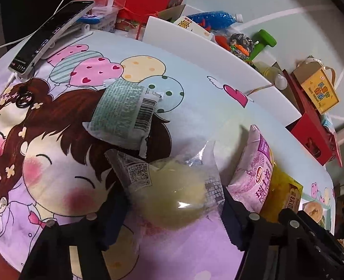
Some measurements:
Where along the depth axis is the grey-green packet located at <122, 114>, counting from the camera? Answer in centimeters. 12.0 cm.
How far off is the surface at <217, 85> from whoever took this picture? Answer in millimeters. 224 mm.
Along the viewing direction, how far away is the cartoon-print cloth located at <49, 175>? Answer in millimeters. 92 mm.
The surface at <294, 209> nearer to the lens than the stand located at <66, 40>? Yes.
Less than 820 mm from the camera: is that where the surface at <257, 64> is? Yes.
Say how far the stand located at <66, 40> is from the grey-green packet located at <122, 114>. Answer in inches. 8.0 in.
